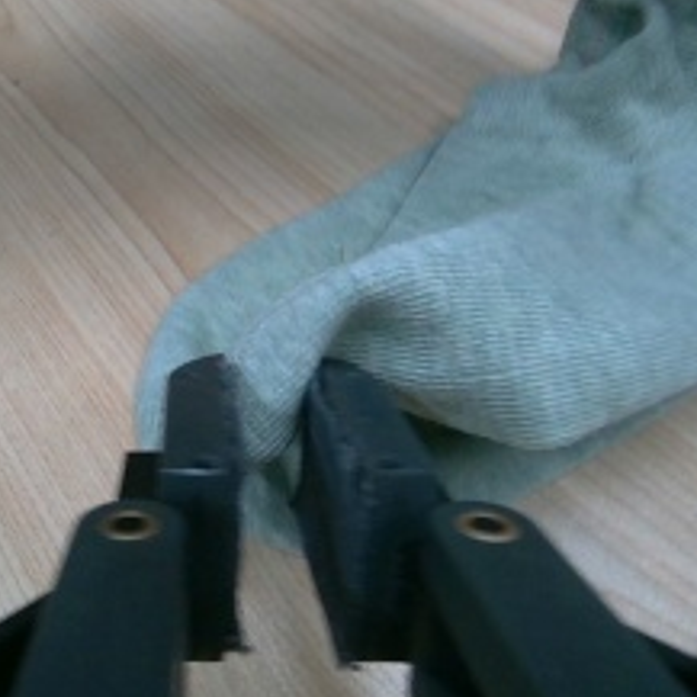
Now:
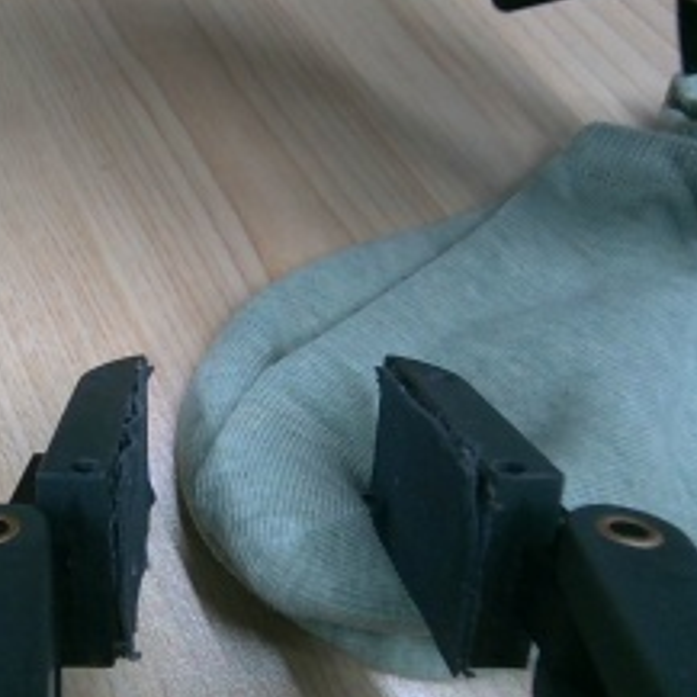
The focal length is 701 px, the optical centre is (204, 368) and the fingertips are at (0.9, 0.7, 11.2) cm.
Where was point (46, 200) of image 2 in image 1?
[11, 271]
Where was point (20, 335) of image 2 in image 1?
[4, 378]
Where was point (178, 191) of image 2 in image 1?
[111, 236]
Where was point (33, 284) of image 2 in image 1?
[8, 337]
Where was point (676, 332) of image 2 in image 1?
[577, 224]
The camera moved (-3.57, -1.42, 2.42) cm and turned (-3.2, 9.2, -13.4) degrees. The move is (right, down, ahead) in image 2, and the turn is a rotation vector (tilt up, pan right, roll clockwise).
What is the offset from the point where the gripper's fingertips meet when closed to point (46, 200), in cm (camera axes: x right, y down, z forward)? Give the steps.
In image 1: (11, 271)
Lens distortion: small
Without the rotation = (11, 271) rotated by (3.2, -9.2, 13.4) degrees = (-84, 165)
Disparity in x = -84 - 46 = -130 px
Pixels from centre = -84 - 204 = -288 px
Depth = (focal length · move right - pixels from centre · move ahead) / disparity = (701 · (-3.57) - (-288) · 2.42) / (-130) = (-2502.57 - (-696.96)) / (-130) = -1805.61 / (-130) = 13.9 cm
Right of the camera = (x - centre x) · depth / focal length = (46 - 204) · 13.9 / 701 = -3.1 cm
Down from the camera = (y - centre y) · depth / focal length = (200 - 368) · 13.9 / 701 = -3.3 cm
Offset = (right, down, depth) - fingertips = (-3.1, -3.3, 13.9) - (0.9, 0.7, 11.2) = (-4.0, -4.0, 2.7) cm
Between the fingers? no
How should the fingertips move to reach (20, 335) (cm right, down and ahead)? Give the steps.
In image 1: (4, 378)
Lens distortion: small
Without the rotation = (4, 378) rotated by (3.2, -9.2, 13.4) degrees = (-116, 275)
Disparity in x = -116 - 20 = -136 px
Pixels from centre = -116 - 204 = -320 px
Depth = (focal length · move right - pixels from centre · move ahead) / disparity = (701 · (-3.57) - (-320) · 2.42) / (-136) = (-2502.57 - (-774.4)) / (-136) = -1728.17 / (-136) = 12.7 cm
Right of the camera = (x - centre x) · depth / focal length = (20 - 204) · 12.7 / 701 = -3.3 cm
Down from the camera = (y - centre y) · depth / focal length = (335 - 368) · 12.7 / 701 = -0.6 cm
Offset = (right, down, depth) - fingertips = (-3.3, -0.6, 12.7) - (0.9, 0.7, 11.2) = (-4.2, -1.3, 1.5) cm
Between the fingers? no
